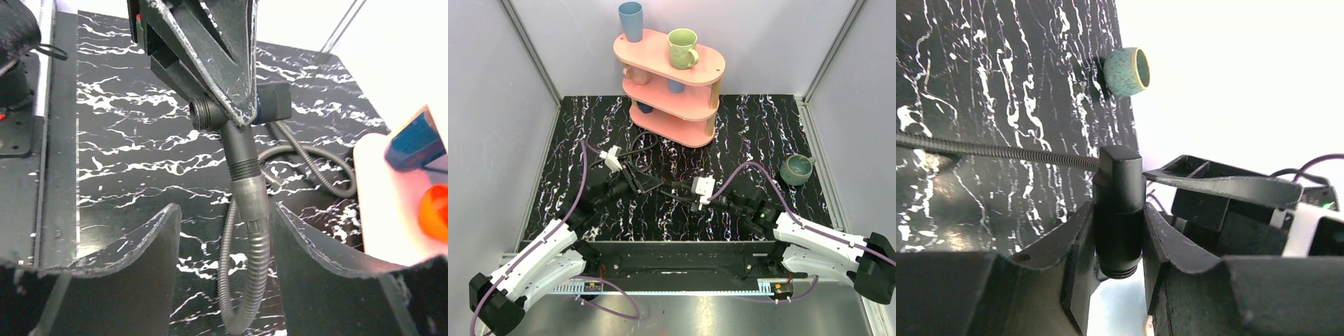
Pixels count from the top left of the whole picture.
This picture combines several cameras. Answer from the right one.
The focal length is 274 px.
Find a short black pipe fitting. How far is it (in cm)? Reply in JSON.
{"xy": [1119, 231], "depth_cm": 12.4}
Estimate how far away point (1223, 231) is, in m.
0.240
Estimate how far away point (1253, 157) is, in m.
0.715
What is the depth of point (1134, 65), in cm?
57.4
